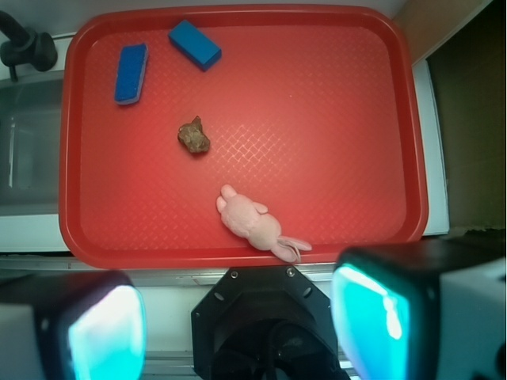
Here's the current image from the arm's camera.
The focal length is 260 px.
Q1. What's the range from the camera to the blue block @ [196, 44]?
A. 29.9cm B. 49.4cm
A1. A

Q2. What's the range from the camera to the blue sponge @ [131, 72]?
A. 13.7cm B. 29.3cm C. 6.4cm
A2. B

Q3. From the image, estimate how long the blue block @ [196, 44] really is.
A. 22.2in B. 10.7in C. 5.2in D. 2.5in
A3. D

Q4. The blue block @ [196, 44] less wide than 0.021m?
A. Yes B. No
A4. B

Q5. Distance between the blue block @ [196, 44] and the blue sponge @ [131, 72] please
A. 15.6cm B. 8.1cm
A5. B

